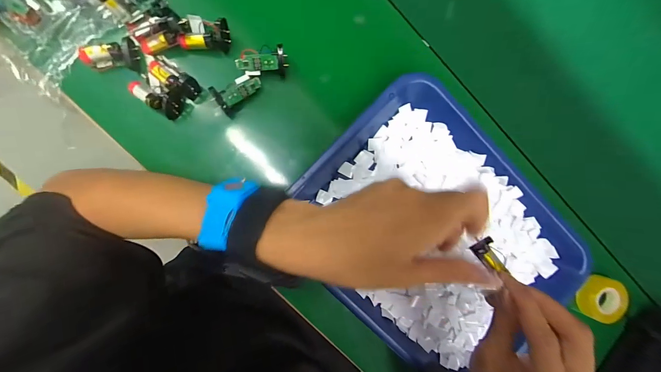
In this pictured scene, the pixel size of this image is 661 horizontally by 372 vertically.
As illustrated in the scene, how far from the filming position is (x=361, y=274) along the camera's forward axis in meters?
0.204

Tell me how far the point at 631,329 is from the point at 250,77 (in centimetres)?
59.2

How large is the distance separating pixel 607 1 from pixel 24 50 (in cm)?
62.7

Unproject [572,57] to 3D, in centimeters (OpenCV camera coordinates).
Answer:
(34.2, -18.1, 40.5)

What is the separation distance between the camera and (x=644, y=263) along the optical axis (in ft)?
1.875

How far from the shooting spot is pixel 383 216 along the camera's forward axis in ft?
0.657

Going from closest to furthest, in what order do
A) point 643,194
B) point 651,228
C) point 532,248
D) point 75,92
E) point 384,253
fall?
1. point 384,253
2. point 75,92
3. point 532,248
4. point 643,194
5. point 651,228

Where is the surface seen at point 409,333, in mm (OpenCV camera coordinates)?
(97, 180, 351)

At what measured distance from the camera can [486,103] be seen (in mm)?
655

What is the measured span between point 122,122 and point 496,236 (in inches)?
17.88

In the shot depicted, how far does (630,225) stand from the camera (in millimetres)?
571

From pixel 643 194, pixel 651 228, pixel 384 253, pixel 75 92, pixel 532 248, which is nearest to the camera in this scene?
pixel 384 253

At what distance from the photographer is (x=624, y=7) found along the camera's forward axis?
0.300 m

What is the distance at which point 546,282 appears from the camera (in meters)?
0.375

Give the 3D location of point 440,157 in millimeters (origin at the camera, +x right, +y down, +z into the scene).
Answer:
(133, -34, 348)

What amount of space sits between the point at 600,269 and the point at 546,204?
0.649ft

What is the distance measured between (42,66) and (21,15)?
0.154ft

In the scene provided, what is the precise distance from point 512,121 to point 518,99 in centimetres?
4.9

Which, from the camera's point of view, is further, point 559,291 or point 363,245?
point 559,291

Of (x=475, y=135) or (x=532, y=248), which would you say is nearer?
(x=475, y=135)

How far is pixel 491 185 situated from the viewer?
1.138 feet

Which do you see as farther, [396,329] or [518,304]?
[396,329]

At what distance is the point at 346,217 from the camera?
0.209 m
